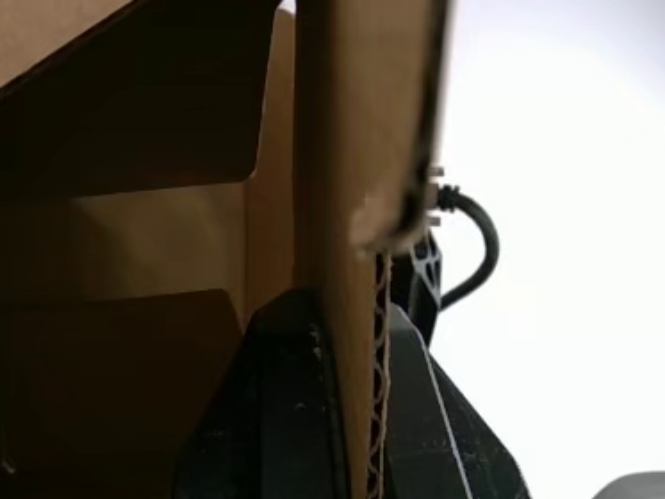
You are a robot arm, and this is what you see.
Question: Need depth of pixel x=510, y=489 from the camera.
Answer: around 65 millimeters

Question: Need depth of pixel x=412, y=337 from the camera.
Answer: around 77 millimeters

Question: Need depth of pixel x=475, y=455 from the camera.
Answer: around 68 millimeters

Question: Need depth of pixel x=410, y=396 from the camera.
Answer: around 71 millimeters

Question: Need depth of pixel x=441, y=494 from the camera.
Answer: around 62 millimeters

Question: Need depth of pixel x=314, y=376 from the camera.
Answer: around 71 millimeters

